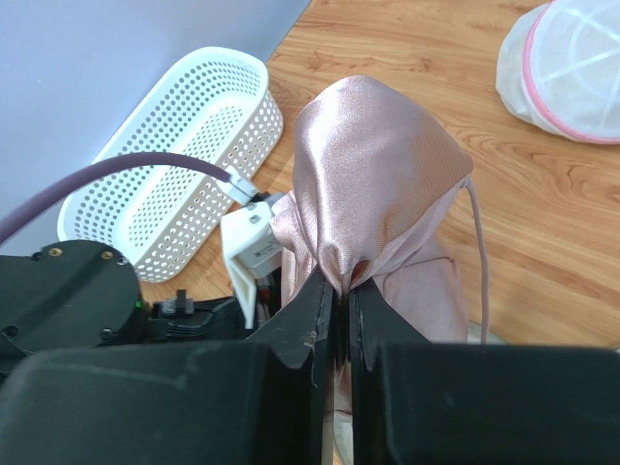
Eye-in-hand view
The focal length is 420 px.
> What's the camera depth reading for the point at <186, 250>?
22.2 in
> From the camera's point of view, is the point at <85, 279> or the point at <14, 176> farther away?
the point at <14, 176>
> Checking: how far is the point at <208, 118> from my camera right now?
27.9 in
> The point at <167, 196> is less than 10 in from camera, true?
no
